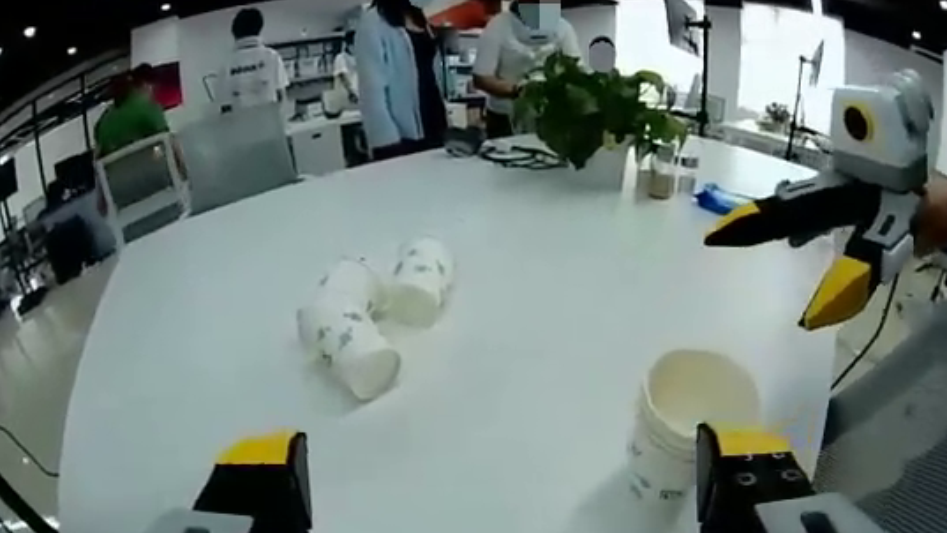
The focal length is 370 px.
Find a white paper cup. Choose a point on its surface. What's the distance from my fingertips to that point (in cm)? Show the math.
Where the fingertips would meet: at (491, 402), depth ~ 12.4 cm
White paper cup: at (417, 293), depth ~ 37.6 cm
Forward = object depth - fingertip depth = 37.6 - 12.4 = 25.2 cm
Right of the fingertips ~ -8.2 cm
Down from the fingertips ~ -1.4 cm
Straight-line distance = sqrt(forward**2 + right**2 + down**2) = sqrt(25.2**2 + (-8.2)**2 + (-1.4)**2) = 26.5 cm
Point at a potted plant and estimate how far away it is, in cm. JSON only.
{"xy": [586, 113], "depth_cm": 68.8}
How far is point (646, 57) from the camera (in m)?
4.93
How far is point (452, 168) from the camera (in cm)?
99.4
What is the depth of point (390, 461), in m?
0.24
